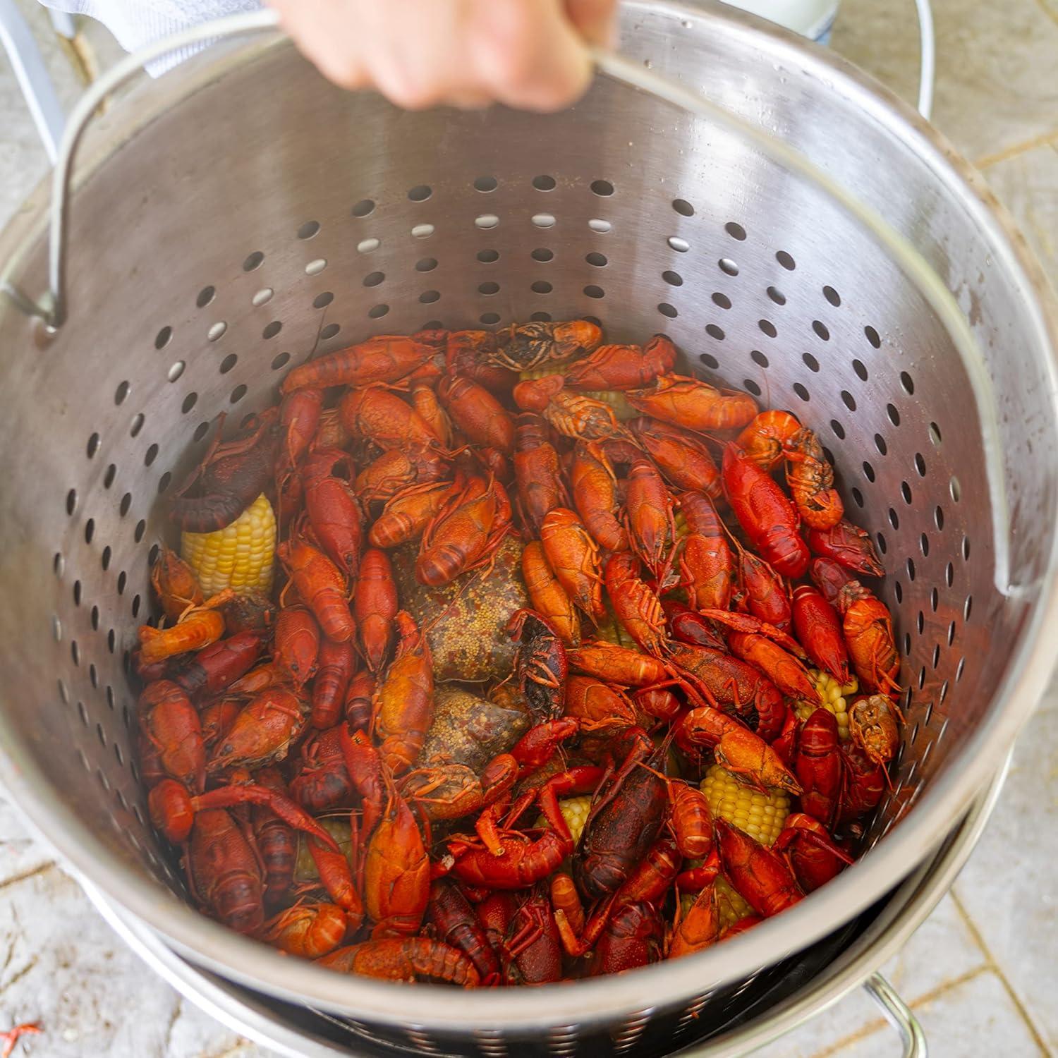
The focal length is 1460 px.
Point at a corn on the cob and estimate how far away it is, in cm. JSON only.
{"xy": [235, 551], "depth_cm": 77.2}
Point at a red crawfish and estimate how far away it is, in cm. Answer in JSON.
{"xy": [405, 962], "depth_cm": 68.7}
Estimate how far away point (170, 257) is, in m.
0.66
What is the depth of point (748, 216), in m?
0.70
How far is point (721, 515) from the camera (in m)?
0.83
